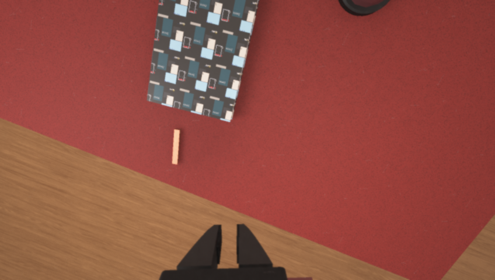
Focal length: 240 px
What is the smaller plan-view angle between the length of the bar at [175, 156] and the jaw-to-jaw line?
81 deg
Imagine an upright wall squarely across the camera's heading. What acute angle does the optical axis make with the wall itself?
16 deg
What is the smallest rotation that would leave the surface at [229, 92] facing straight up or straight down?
0 deg
